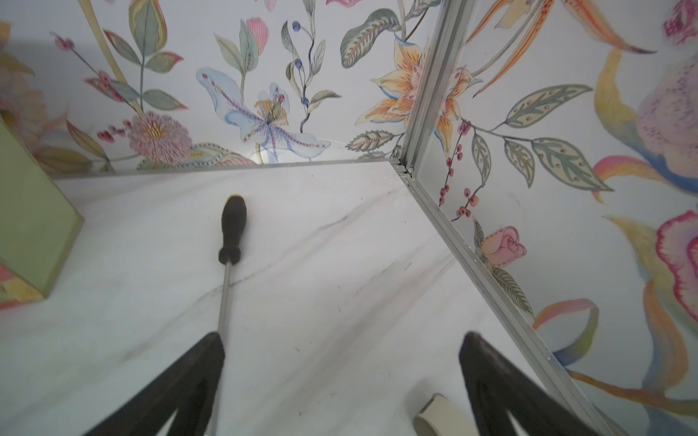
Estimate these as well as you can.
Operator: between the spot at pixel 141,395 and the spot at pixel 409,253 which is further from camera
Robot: spot at pixel 409,253
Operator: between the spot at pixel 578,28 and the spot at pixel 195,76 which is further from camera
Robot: spot at pixel 195,76
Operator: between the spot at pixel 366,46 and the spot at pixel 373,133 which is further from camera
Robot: spot at pixel 373,133
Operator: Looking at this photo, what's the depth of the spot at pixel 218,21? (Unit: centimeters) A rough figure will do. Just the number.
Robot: 34
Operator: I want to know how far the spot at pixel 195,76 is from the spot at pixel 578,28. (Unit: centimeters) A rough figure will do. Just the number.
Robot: 48
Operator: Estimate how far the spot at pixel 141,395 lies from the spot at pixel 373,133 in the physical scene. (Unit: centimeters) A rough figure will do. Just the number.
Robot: 49
